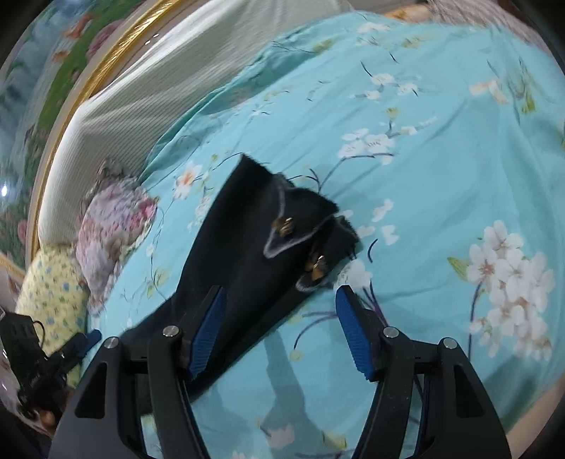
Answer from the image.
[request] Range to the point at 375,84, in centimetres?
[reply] Depth: 20.6 cm.
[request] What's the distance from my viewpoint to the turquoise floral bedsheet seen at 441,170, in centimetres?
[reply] I'd say 11.5 cm.
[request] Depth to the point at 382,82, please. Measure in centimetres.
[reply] 20.0 cm.
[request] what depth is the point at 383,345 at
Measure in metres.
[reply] 0.067 m, roughly.
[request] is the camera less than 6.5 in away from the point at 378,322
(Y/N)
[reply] Y.
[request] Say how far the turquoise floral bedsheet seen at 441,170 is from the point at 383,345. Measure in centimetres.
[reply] I'd say 12.2 cm.
